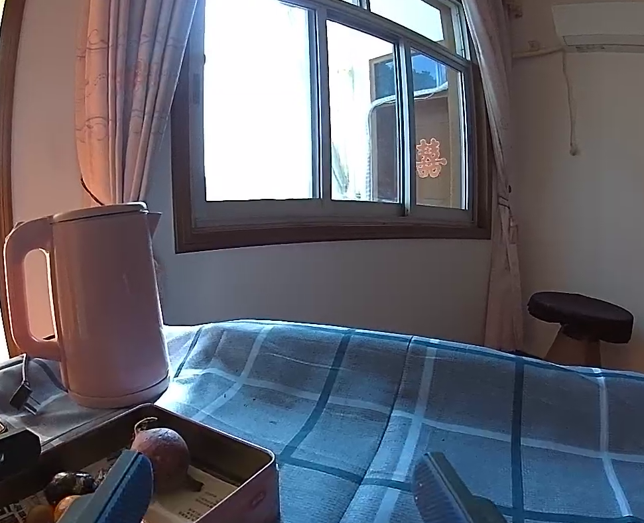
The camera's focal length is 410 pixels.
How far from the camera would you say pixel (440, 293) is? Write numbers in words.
two hundred eight centimetres
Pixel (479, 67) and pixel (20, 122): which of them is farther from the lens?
pixel (479, 67)
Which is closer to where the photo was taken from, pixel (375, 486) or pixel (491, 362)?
pixel (375, 486)
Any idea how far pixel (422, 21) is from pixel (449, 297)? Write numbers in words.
one hundred sixty-four centimetres
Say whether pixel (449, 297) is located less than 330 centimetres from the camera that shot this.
yes
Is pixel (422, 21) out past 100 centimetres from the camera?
yes
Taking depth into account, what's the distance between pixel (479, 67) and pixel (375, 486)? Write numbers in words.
two hundred forty-eight centimetres
